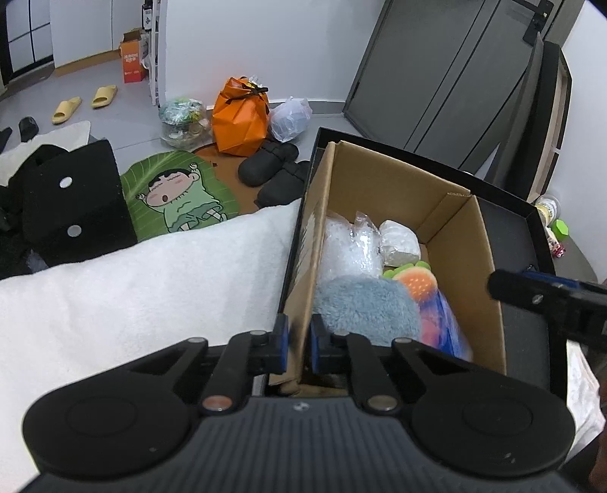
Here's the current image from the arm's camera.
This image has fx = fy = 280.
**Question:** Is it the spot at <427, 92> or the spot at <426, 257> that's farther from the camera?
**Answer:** The spot at <427, 92>.

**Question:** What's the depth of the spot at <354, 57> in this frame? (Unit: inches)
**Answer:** 44.1 inches.

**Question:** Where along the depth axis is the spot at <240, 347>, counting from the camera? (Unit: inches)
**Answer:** 3.6 inches.

